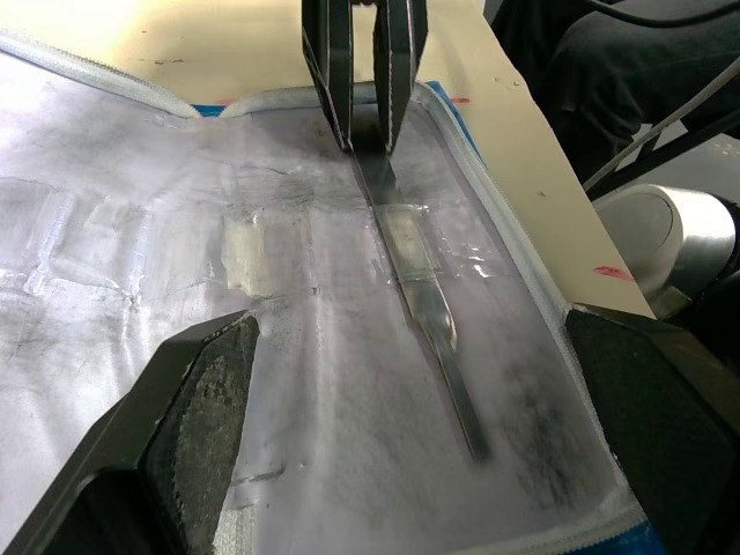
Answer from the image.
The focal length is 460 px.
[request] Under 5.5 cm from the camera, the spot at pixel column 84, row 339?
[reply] No
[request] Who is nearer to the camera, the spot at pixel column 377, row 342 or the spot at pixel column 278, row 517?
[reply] The spot at pixel column 278, row 517
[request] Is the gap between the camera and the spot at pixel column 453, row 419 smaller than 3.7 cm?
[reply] No
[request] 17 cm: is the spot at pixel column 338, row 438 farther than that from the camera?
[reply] No
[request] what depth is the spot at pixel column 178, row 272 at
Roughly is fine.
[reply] 11 cm
